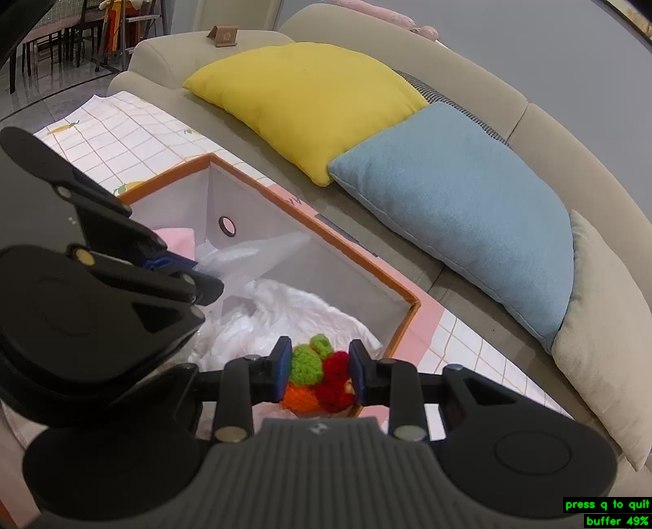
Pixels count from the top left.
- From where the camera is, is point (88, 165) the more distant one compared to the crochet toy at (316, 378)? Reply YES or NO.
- YES
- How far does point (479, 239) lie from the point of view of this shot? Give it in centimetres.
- 35.5cm
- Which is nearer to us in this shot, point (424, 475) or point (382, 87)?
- point (424, 475)
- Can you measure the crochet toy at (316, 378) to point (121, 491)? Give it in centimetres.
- 12.2cm
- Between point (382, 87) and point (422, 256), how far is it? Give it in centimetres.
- 35.3cm
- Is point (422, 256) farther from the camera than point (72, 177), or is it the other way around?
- point (422, 256)
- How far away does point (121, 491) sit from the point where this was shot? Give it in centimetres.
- 3.3cm
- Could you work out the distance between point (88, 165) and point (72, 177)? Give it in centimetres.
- 36.7cm
